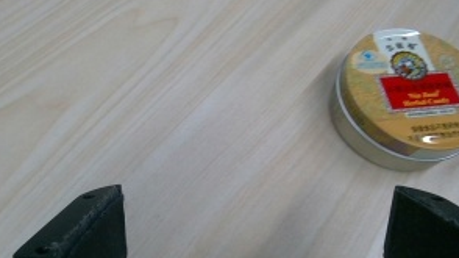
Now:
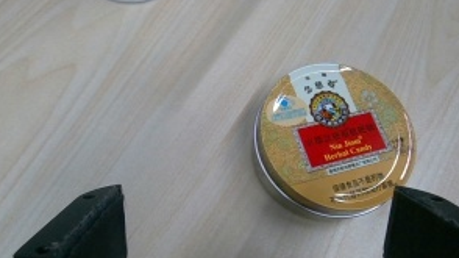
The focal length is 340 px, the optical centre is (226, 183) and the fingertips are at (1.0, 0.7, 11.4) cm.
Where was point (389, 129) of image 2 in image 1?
out of view
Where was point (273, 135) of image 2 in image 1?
[357, 79]
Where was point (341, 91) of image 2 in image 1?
[420, 53]
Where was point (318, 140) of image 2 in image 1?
[399, 89]
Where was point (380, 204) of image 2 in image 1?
[456, 148]
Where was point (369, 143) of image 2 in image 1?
[446, 97]
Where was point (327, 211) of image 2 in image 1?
[404, 150]
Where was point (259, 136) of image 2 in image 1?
[344, 79]
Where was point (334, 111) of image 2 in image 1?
[413, 68]
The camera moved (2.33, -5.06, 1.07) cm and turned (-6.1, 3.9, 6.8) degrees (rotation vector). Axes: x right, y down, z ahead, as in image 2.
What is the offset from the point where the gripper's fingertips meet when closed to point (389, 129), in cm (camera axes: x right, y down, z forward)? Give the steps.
Same point in image 1: out of view, so can't triangulate
Estimated depth ≈ 15.0 cm
Right of the camera = (x − centre x) × depth / focal length = (389 − 226) × 15.0 / 340 = 7.2 cm
Down from the camera = (y − centre y) × depth / focal length = (129 − 183) × 15.0 / 340 = -2.4 cm
From the fingertips = (right, down, depth) − fingertips = (7.2, -2.4, 15.0) − (1.0, 0.7, 11.4) = (6.2, -3.1, 3.6) cm
Is that point where the fingertips would close? no
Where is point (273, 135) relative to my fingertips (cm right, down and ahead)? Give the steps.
Same point in image 1: (357, 79)
Lens distortion: small
Without the rotation = (357, 79) rotated by (6.1, -3.9, -6.8) degrees = (320, 27)
Shift in y = 27 − 135 = -108 px
Pixels from centre = 27 − 183 = -156 px
Depth = (focal length × move down − pixels from centre × move ahead) / shift = (340 × (-5.06) − (-156) × 1.07) / (-108) = (-1720.4 − (-166.92)) / (-108) = -1553.48 / (-108) = 14.4 cm
Right of the camera = (x − centre x) × depth / focal length = (273 − 226) × 14.4 / 340 = 2.0 cm
Down from the camera = (y − centre y) × depth / focal length = (135 − 183) × 14.4 / 340 = -2.0 cm
From the fingertips = (right, down, depth) − fingertips = (2.0, -2.0, 14.4) − (1.0, 0.7, 11.4) = (1.0, -2.7, 3.0) cm
Is that point where the fingertips would close? no
